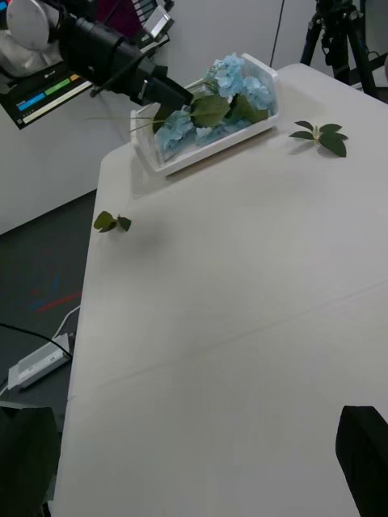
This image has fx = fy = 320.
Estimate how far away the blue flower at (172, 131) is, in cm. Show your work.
Real span: about 11.8 cm
Opposite edges: (159, 145), (189, 114)
Span in pixels = sqrt((189 - 159)^2 + (145 - 114)^2) = 43 px
Depth = focal length * real span / span in pixels = 320 * 11.8 / 43 = 87.8 cm
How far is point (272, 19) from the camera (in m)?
2.142
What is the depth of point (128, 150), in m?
1.062
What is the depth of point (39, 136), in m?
2.392
